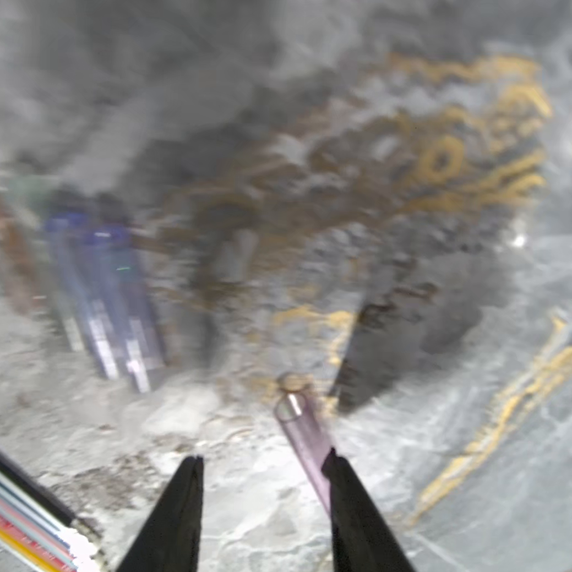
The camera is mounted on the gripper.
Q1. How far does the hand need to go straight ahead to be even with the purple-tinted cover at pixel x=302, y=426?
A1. Counting only the direction the gripper points, the purple-tinted cover at pixel x=302, y=426 is ahead of the jaw tips by 0.6in.

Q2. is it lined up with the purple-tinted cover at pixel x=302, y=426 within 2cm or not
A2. Yep.

